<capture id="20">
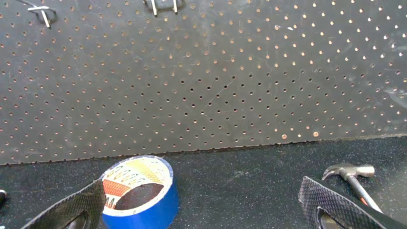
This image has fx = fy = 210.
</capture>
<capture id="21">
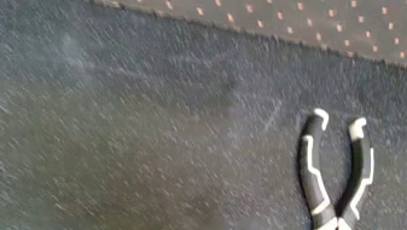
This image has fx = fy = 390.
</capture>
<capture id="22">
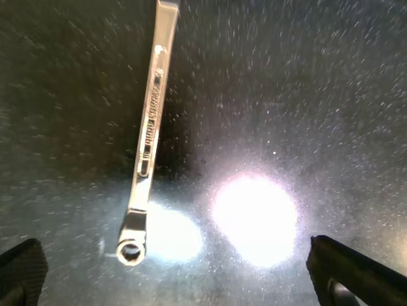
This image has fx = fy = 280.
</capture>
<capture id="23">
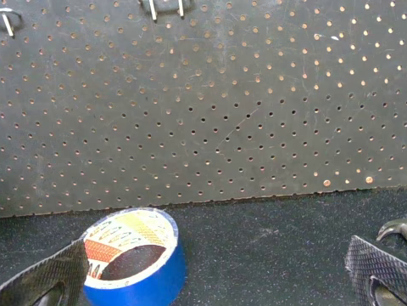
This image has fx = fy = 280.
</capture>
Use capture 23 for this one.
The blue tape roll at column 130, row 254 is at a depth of 294 millimeters.
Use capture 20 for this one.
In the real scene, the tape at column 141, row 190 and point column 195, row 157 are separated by 97 millimeters, point to point.
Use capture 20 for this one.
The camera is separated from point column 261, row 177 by 292 millimeters.
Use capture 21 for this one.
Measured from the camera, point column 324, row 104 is 331 millimeters away.
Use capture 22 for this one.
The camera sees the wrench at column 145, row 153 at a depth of 183 millimeters.
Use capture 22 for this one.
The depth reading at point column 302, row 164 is 202 millimeters.
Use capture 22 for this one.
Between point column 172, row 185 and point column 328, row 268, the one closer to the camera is point column 328, row 268.
